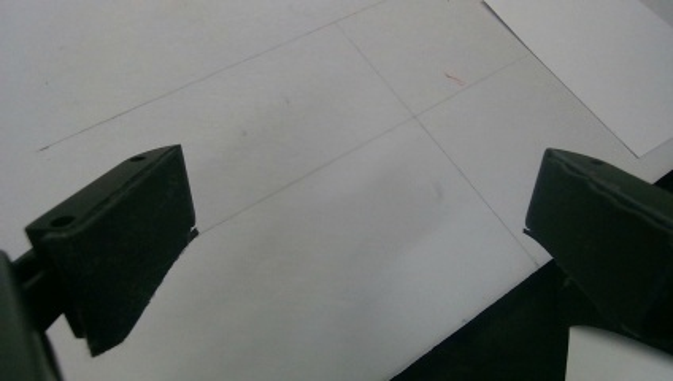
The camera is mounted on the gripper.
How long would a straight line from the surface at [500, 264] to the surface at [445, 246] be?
Just about 29mm.
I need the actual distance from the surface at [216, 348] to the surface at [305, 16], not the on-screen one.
214mm
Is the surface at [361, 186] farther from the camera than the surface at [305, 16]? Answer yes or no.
no
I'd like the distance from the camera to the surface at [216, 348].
Close to 157mm.
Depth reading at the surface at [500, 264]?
Somewhere near 177mm.
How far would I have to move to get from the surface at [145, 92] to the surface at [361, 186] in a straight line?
Around 145mm.
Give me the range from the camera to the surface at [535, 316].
The surface at [535, 316] sits about 168mm away.
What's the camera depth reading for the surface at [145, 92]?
Looks like 211mm.
